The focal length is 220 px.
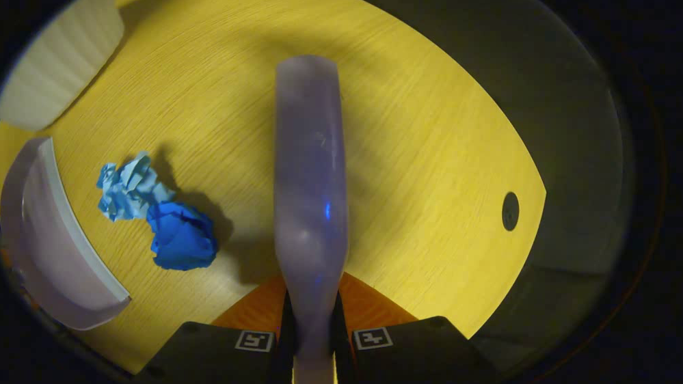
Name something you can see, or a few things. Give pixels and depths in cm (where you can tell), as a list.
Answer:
- broom [307,171]: 10.6 cm
- dark blue scrap [182,236]
- pale blue scrap [126,186]: 7.7 cm
- yellow desktop [414,137]: 17.4 cm

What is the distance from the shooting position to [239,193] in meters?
0.127

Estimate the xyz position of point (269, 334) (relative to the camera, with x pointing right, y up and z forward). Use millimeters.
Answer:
(-25, -63, 64)

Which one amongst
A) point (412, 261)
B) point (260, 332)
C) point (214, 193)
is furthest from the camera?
point (412, 261)

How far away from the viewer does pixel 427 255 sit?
175mm

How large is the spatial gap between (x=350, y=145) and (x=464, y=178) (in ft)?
0.413

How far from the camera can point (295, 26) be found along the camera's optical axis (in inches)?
5.66

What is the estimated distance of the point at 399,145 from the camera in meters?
0.168

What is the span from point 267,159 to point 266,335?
4.49 inches

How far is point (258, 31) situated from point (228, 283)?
23.5 centimetres

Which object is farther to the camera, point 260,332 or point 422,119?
point 422,119

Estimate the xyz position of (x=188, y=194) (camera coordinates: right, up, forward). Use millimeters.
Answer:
(-98, -3, 115)

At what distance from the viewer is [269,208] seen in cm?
13.2

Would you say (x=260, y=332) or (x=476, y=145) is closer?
(x=260, y=332)

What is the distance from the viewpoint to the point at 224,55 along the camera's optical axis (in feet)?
0.405

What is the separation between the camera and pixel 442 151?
184 mm

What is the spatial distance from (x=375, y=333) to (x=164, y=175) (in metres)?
0.158

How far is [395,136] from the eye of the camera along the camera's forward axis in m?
0.168
